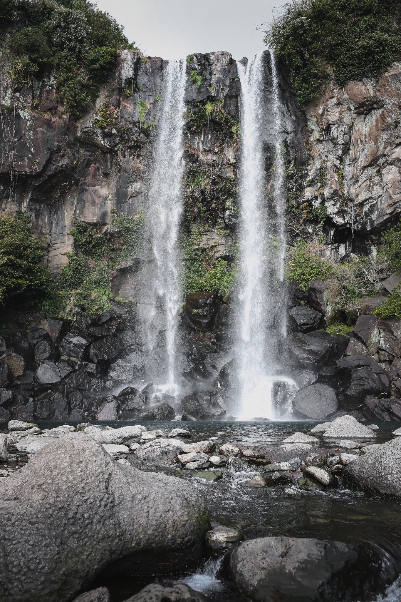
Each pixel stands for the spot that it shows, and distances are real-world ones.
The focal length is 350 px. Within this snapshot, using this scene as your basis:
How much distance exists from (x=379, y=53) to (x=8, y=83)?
22538 millimetres

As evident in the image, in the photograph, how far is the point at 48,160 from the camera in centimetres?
2214

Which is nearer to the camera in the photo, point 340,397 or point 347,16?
point 340,397

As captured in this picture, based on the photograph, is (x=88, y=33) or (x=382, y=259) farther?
(x=88, y=33)

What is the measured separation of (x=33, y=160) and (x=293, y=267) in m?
17.6

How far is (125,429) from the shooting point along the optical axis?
9.21 metres

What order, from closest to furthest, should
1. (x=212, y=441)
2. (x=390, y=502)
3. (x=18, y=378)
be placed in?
(x=390, y=502) < (x=212, y=441) < (x=18, y=378)

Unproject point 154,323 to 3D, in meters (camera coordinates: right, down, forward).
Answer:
(-2.98, 1.47, 22.64)

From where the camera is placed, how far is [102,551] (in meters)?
2.94

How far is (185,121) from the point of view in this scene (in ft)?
76.8

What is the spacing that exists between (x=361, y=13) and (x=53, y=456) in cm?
2891

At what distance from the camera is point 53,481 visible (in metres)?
3.16

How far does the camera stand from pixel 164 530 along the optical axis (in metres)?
3.24

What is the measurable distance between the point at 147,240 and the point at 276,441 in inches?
726

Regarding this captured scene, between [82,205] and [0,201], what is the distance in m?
4.89

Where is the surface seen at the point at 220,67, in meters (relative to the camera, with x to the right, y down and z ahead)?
(1.32, -15.45, 23.20)

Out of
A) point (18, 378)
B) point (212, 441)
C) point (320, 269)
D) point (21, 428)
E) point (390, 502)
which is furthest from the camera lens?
point (320, 269)

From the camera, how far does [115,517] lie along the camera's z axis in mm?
3146

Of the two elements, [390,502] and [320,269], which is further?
[320,269]

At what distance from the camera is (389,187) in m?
19.6

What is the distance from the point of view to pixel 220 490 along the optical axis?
5.21 meters

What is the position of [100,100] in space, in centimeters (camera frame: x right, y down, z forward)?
(-664, -1324, 2319)

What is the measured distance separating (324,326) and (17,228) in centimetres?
1822
